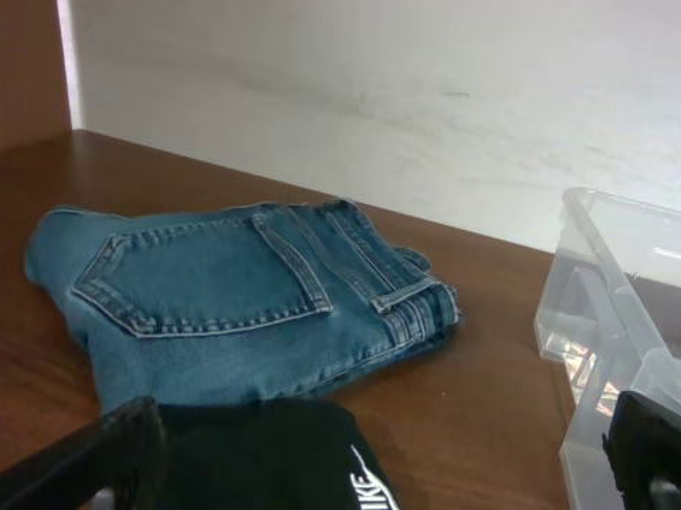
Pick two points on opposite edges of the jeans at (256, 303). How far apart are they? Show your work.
True size ≈ 28.0 cm
Edges: (59, 309), (454, 299)
Size in the image = √((454 - 59)² + (309 - 299)²) = 395 px
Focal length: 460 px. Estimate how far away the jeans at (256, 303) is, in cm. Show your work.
Distance from the camera = focal length · true size / size in the image = 460 · 28.0 / 395 = 32.6 cm
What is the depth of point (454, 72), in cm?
54.7
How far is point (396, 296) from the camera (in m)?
0.363
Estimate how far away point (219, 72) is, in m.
0.602
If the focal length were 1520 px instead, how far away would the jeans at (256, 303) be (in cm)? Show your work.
Distance from the camera = focal length · true size / size in the image = 1520 · 28.0 / 395 = 107.7 cm
